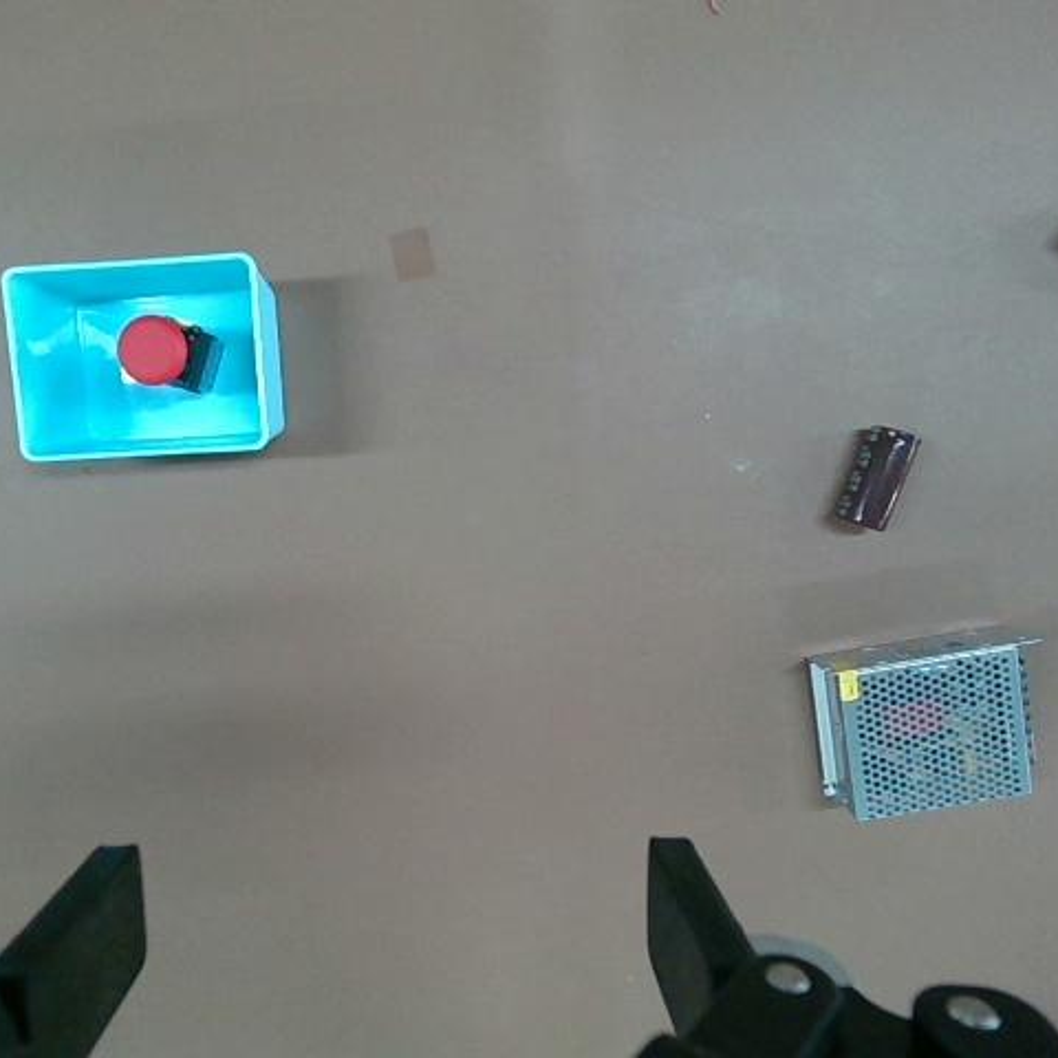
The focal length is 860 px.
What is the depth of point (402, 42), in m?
0.52
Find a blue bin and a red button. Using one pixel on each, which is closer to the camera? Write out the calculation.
Blue bin: pixel (82, 408), depth: about 54.7 cm
Red button: pixel (150, 342), depth: about 46.9 cm
Depths: 46.9 < 54.7
Closer to the camera: red button
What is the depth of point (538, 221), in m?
0.53
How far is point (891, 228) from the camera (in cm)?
51.9
